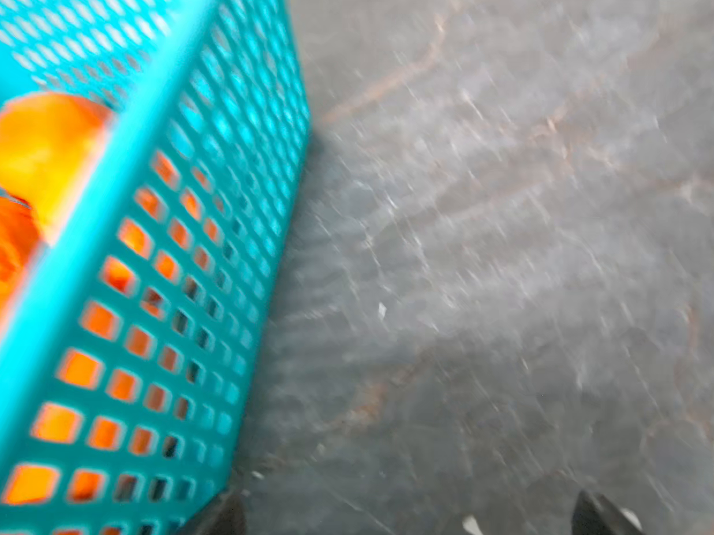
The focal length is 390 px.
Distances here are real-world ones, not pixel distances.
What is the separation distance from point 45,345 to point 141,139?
0.052 m

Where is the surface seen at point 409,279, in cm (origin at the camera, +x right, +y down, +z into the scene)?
(2.4, 0.5, 17.4)

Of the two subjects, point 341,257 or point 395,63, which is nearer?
point 341,257

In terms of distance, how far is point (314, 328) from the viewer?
180 millimetres

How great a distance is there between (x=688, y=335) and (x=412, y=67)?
0.203 metres

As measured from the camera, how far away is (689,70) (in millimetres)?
173

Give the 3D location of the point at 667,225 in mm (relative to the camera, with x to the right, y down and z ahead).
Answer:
(127, -16, 142)

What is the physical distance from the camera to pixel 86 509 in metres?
0.102

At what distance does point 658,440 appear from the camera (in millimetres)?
111

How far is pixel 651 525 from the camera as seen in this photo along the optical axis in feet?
0.337

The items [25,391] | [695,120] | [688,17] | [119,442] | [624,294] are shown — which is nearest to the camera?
[25,391]

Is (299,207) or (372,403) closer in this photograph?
(372,403)

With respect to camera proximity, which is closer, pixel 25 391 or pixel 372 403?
pixel 25 391

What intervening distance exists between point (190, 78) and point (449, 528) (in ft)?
0.518

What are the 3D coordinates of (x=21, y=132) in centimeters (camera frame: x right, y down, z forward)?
(-16.4, -6.2, 22.4)

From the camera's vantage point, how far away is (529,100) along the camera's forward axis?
0.655ft

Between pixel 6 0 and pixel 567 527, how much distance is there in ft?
1.126

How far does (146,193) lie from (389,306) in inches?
3.78

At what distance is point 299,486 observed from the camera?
149mm

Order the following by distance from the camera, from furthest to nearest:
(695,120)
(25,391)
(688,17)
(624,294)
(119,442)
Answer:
1. (688,17)
2. (695,120)
3. (624,294)
4. (119,442)
5. (25,391)

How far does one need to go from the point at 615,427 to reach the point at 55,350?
15.5cm

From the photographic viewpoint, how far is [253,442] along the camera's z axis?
16.5 centimetres

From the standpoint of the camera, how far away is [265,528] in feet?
0.482
